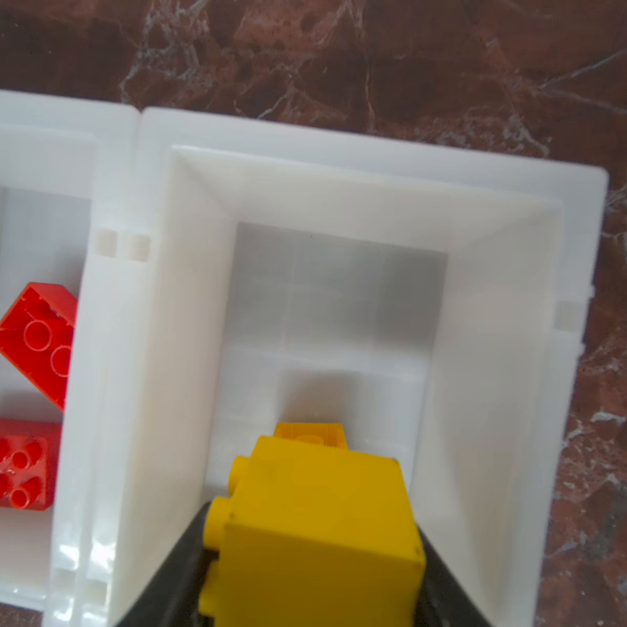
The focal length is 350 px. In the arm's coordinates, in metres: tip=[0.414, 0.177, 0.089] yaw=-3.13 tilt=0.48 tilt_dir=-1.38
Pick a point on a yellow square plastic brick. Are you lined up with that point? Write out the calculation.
Yellow square plastic brick: at (325, 489)
Spot straight below the gripper: (294, 517)
Offset right in the image ≈ 0.008 m
Offset up in the image ≈ 0.013 m
Image right, in the arm's axes = (cos(yaw), sin(yaw)) = (cos(-3.13), sin(-3.13)) = (-1.000, -0.012)
Image up, in the arm's axes = (-sin(yaw), cos(yaw)) = (0.012, -1.000)
Move = offset right · image right + offset up · image up = 0.008 · (-1.000, -0.012) + 0.013 · (0.012, -1.000) = (-0.008, -0.013) m
New position = tip + move = (0.414, 0.177) + (-0.008, -0.013) = (0.406, 0.164) m
Distance to move = √((-0.008)² + (-0.013)²) = 0.015 m
Lined up (within 0.02 m)? 0.015 < 0.02, so yes
